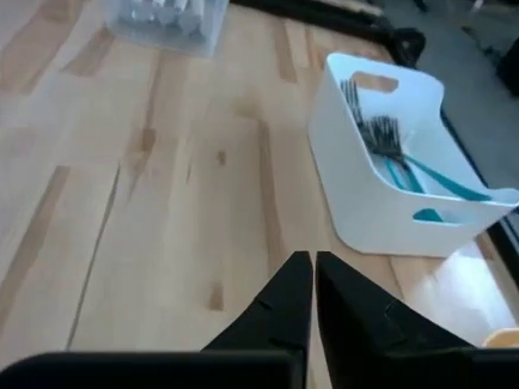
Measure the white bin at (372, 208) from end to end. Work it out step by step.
Real size ~ 19.8 cm
Endpoints: (325, 71), (455, 249)
Size in the image = sqrt((455 - 325)**2 + (249 - 71)**2) = 220 px
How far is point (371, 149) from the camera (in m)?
0.411
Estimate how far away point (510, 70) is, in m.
3.232
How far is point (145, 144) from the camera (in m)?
0.340
